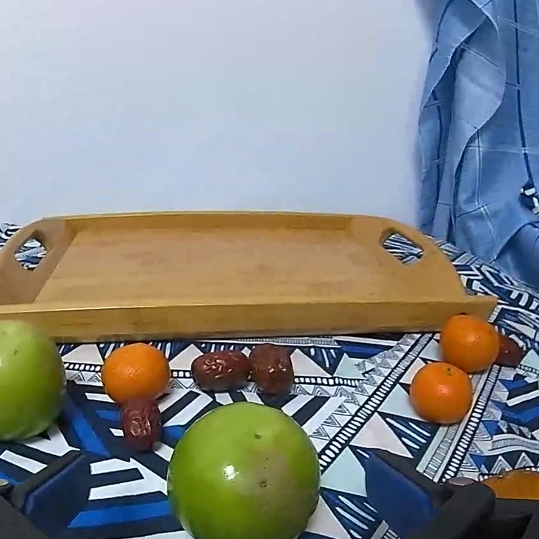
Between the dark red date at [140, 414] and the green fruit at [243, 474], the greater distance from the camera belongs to the dark red date.
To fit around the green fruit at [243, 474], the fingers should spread 5.4 centimetres.
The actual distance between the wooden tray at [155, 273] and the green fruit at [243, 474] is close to 26.4 centimetres.
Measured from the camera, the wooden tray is 38.4 centimetres away.
